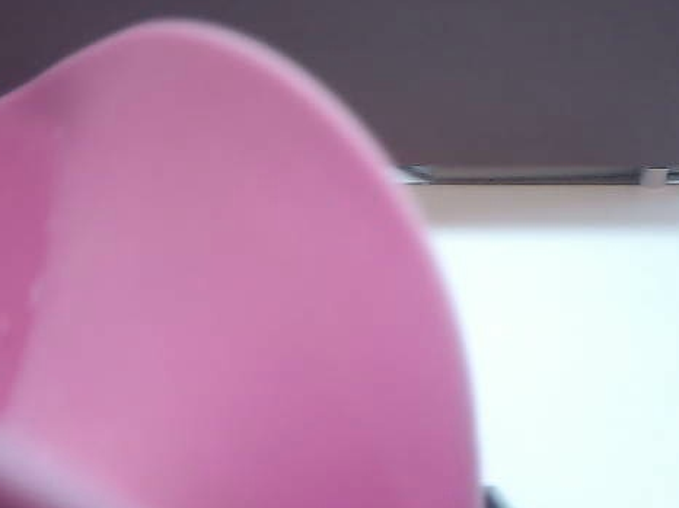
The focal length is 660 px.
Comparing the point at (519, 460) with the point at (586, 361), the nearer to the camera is the point at (519, 460).
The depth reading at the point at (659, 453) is 31.3 cm.
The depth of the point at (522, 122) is 59.8 cm.
